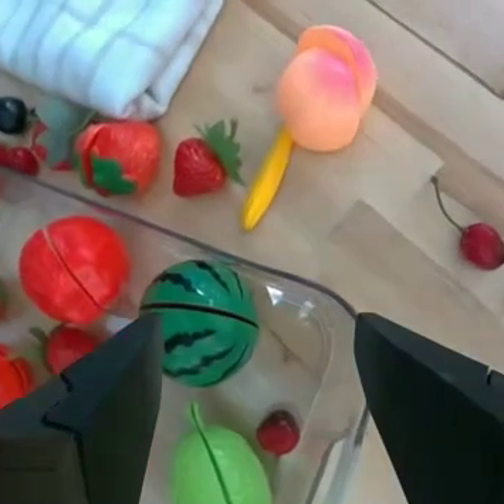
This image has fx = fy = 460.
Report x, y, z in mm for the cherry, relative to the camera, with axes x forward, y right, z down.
(229, 127, -4)
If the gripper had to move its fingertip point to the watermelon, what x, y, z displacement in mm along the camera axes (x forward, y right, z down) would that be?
(100, -23, 12)
